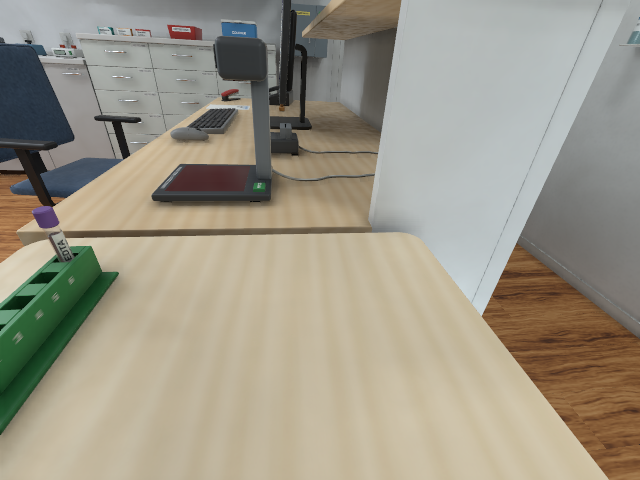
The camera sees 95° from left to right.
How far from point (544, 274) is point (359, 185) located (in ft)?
5.269

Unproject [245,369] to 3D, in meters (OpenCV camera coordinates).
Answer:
(-0.065, 0.113, 0.257)

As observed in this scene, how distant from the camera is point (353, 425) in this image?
222 millimetres

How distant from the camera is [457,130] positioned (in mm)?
428

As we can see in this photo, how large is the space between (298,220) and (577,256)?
5.857ft

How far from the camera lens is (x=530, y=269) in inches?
67.52

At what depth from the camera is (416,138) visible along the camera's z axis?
1.402 ft

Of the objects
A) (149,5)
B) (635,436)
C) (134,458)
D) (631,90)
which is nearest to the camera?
(134,458)

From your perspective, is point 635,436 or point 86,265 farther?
point 635,436

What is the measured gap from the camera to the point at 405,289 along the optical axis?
0.359 meters

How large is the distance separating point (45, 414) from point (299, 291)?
23.1 cm

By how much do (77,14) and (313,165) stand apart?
3.105 metres

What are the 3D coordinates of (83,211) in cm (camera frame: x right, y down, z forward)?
(-39.6, -4.8, 49.1)

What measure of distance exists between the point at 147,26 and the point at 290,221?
308.4 cm

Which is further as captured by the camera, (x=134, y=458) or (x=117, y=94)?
(x=117, y=94)

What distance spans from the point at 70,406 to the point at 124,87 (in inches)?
108.41

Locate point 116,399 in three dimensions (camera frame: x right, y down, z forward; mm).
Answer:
(-159, 125, 229)

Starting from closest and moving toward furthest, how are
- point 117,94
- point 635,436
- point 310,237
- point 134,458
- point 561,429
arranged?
1. point 134,458
2. point 561,429
3. point 310,237
4. point 635,436
5. point 117,94

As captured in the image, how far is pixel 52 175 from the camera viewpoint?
1354mm

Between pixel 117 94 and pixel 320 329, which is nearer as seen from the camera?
pixel 320 329

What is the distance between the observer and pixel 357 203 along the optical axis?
574mm

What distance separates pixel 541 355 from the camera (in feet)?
3.930

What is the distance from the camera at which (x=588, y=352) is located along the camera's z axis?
1.223 metres
